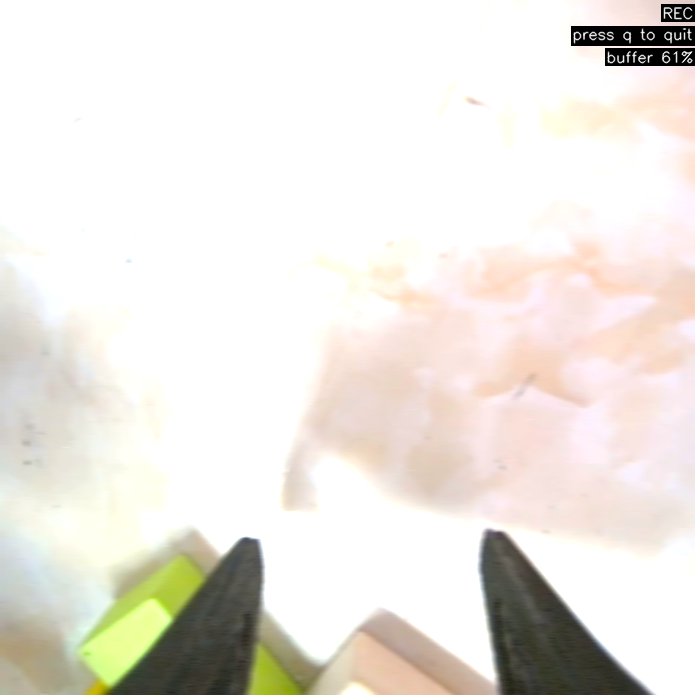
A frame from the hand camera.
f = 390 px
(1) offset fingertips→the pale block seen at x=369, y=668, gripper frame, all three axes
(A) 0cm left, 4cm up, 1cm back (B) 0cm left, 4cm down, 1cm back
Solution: (B) 0cm left, 4cm down, 1cm back
